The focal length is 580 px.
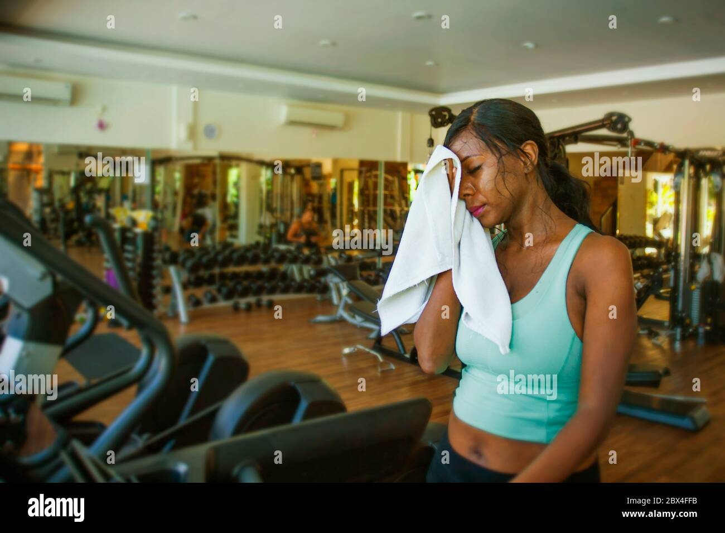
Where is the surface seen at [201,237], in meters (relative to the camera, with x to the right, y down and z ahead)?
(-1.55, -0.28, 5.57)

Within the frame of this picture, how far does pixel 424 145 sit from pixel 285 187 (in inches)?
164

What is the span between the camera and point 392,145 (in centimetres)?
312

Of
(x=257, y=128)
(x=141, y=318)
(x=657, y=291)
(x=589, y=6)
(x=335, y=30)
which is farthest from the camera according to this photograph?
(x=257, y=128)

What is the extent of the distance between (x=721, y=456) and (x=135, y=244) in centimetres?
381

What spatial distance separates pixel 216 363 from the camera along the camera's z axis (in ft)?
4.72

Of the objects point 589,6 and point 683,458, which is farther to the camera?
point 589,6

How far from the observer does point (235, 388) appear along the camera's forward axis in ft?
4.87

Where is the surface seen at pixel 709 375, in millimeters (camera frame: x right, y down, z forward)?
(2080, 655, 3480)

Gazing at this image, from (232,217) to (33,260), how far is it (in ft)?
17.3

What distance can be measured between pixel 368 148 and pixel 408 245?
6.04m

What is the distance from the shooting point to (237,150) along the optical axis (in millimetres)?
5730

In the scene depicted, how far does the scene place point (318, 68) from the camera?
16.1 ft

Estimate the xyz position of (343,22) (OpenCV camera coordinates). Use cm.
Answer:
(-12, -154, 366)

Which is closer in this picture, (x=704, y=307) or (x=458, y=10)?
(x=458, y=10)

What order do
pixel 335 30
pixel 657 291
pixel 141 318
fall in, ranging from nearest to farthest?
pixel 141 318 → pixel 657 291 → pixel 335 30

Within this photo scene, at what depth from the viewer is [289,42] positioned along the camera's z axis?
4.21 metres

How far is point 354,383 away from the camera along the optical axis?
3.05m

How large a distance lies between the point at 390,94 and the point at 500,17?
1561mm

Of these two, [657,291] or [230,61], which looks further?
[230,61]

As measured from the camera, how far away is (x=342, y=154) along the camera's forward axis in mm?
6238

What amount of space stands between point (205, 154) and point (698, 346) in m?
4.34

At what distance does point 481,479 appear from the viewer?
81cm
